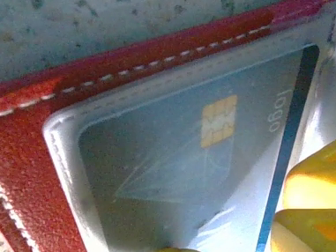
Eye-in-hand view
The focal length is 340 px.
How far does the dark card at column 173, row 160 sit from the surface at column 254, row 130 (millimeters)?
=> Approx. 22 millimeters
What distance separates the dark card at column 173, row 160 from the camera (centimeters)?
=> Approx. 7.1 centimeters
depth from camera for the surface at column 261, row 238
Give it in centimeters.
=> Approx. 11.6 centimeters
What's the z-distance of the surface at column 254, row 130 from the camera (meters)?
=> Approx. 0.080 meters
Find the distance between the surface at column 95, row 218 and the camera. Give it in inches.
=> Approx. 2.7 inches
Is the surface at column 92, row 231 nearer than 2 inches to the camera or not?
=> No
